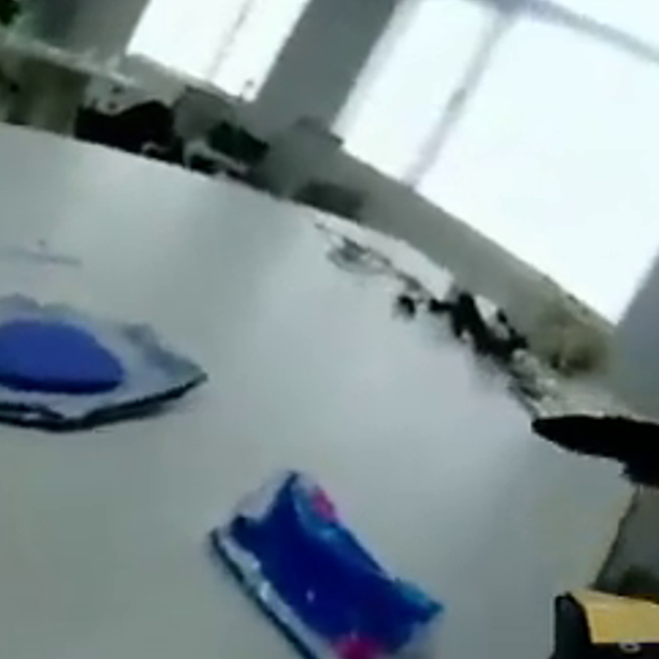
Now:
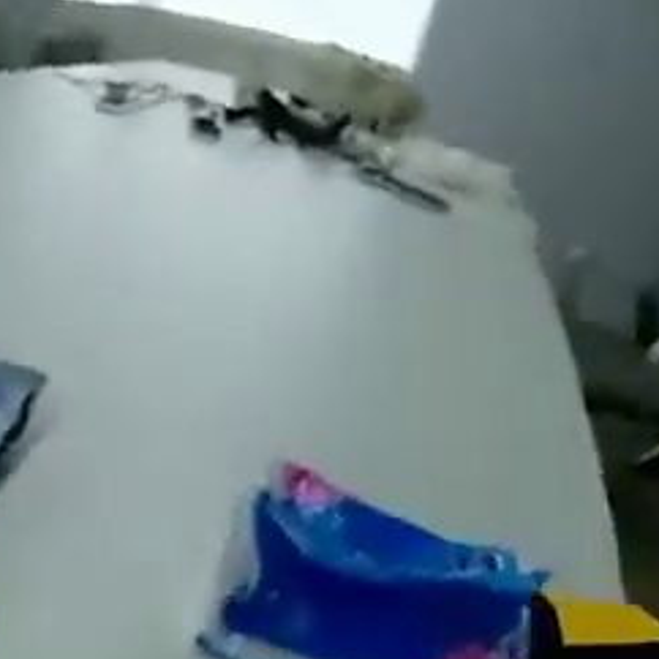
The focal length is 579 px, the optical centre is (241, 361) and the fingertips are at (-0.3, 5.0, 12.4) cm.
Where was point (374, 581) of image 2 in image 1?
[333, 552]
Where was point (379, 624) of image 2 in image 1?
[320, 585]
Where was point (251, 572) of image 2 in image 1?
[261, 511]
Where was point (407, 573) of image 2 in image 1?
[352, 559]
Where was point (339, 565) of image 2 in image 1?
[317, 533]
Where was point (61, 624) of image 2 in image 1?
[142, 485]
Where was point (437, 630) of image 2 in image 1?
[354, 610]
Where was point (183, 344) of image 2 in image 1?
[304, 415]
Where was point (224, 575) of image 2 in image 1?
[244, 504]
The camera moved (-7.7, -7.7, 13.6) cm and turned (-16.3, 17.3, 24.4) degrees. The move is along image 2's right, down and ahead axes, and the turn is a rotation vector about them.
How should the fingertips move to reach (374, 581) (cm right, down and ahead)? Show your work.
In image 1: (333, 552)
Lens distortion: significant, but it mostly cancels in the depth
Without the rotation = (333, 552) rotated by (16.3, -17.3, -24.4) degrees = (194, 367)
Disparity in y = 367 − 581 = -214 px
Pixels from centre = 367 − 361 = 6 px
Depth = (focal length × move down − pixels from centre × move ahead) ÷ disparity = (579 × (-7.7) − 6 × 13.6) ÷ (-214) = (-4458.3 − 81.6) ÷ (-214) = -4539.9 ÷ (-214) = 21.2 cm
Right of the camera ≈ 5.2 cm
Down from the camera ≈ 8.6 cm
From the fingertips = (right, down, depth) − fingertips = (5.2, 8.6, 21.2) − (-0.3, 5.0, 12.4) = (5.5, 3.6, 8.8) cm
Would closing now pinch that exact spot? no
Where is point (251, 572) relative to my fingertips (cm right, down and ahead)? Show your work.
In image 1: (261, 511)
Lens distortion: small
Without the rotation = (261, 511) rotated by (16.3, -17.3, -24.4) degrees = (115, 364)
Disparity in y = 364 − 572 = -208 px
Pixels from centre = 364 − 361 = 3 px
Depth = (focal length × move down − pixels from centre × move ahead) ÷ disparity = (579 × (-7.7) − 3 × 13.6) ÷ (-208) = (-4458.3 − 40.8) ÷ (-208) = -4499.1 ÷ (-208) = 21.6 cm
Right of the camera ≈ 0.4 cm
Down from the camera ≈ 8.2 cm
From the fingertips = (right, down, depth) − fingertips = (0.4, 8.2, 21.6) − (-0.3, 5.0, 12.4) = (0.7, 3.2, 9.2) cm
Would closing now pinch that exact spot? no
